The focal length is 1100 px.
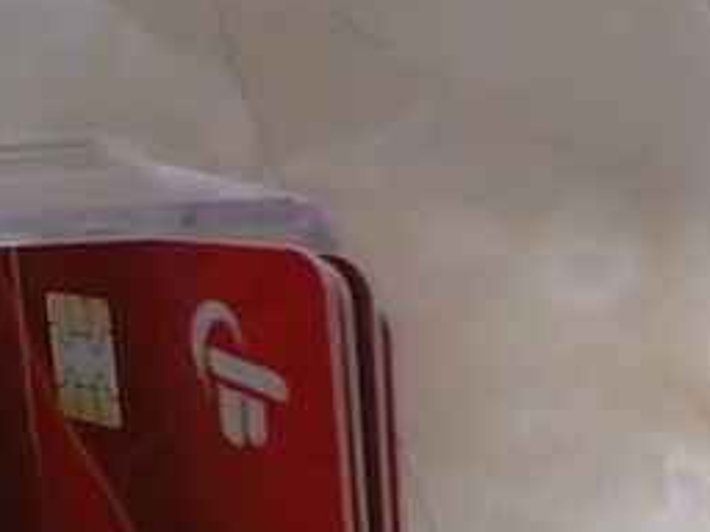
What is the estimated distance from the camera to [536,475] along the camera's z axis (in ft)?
0.493

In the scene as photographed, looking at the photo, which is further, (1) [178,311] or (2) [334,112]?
(2) [334,112]

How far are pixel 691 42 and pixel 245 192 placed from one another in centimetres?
6.1

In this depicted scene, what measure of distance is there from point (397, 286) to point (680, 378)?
4.1cm

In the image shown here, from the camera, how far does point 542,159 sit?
0.143 meters

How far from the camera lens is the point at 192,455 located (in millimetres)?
85

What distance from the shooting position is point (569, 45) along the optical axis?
14.1 cm

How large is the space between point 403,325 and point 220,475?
6.4 centimetres

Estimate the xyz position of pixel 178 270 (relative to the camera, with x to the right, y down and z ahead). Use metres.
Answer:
(-0.013, 0.000, 0.083)

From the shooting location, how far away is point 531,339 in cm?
14.7

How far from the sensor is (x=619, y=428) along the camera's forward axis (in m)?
0.150

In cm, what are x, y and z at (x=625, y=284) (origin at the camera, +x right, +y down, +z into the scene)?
(3.6, 0.2, 14.7)

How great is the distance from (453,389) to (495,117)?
0.036 m

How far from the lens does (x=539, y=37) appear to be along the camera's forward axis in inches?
5.52

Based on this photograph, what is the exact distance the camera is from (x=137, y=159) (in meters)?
0.137

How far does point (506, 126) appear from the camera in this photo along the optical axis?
142 mm

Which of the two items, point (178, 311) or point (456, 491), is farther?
point (456, 491)

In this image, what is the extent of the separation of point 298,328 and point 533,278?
0.075 metres

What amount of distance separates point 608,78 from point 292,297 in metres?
0.081

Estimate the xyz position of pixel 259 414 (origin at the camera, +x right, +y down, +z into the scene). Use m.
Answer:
(-0.007, 0.011, 0.079)
